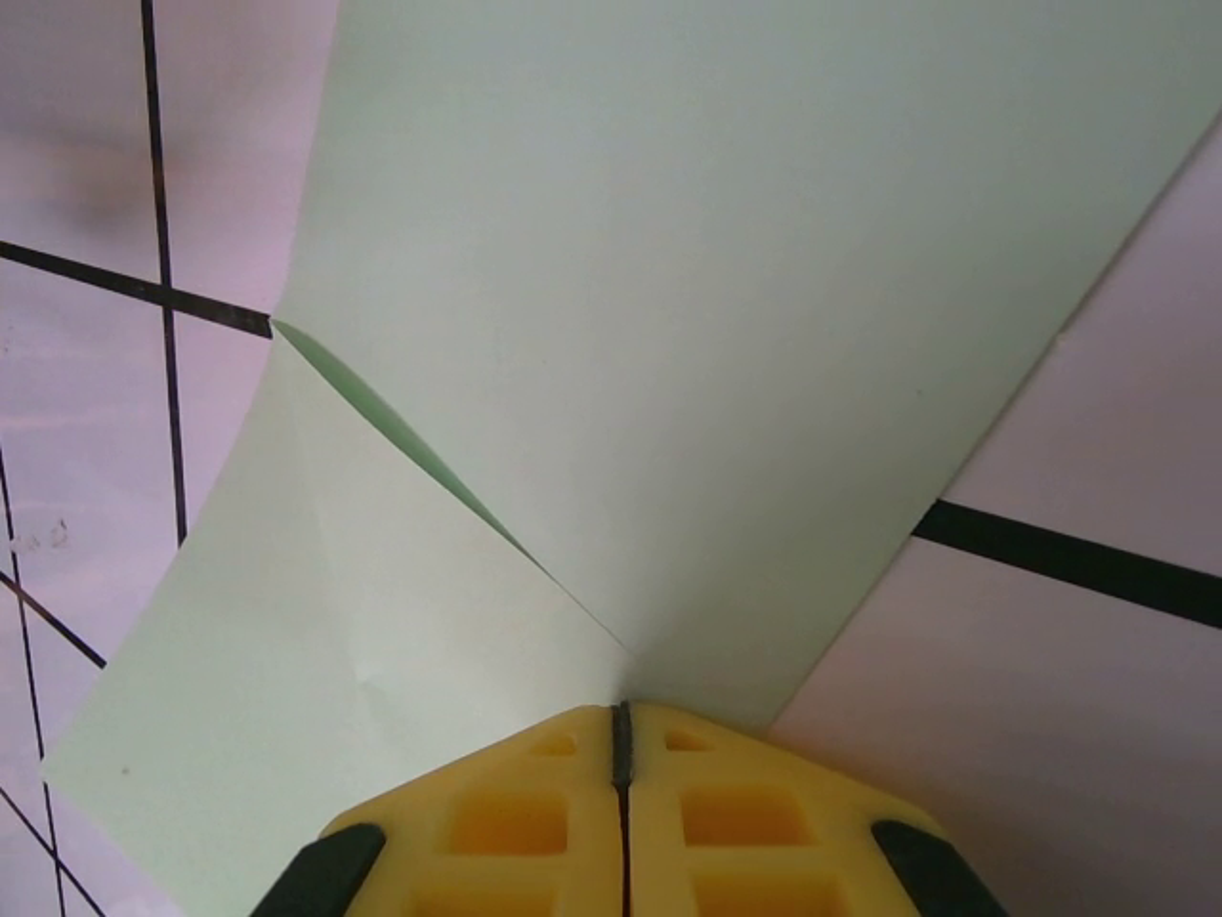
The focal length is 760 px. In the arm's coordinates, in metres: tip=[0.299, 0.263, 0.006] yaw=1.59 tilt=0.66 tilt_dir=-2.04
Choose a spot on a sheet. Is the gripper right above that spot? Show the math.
Sheet: at (726, 325)
Spot straight below the gripper: (633, 739)
Error right in the picture ~ 0.014 m
Error up in the picture ~ 0.050 m
Picture right, in the arm's axes = (cos(yaw), sin(yaw)) = (cos(1.59), sin(1.59)) = (-0.019, 1.000)
Picture up, in the arm's axes = (-sin(yaw), cos(yaw)) = (-1.000, -0.019)
Move = error right * picture right + error up * picture up = 0.014 * (-0.019, 1.000) + 0.050 * (-1.000, -0.019) = (-0.050, 0.013) m
New position = tip + move = (0.299, 0.263) + (-0.050, 0.013) = (0.249, 0.276) m
Distance to move = sqrt((-0.050)**2 + 0.013**2) = 0.052 m
Lined up (within 0.02 m)? 0.052 >= 0.02, so no
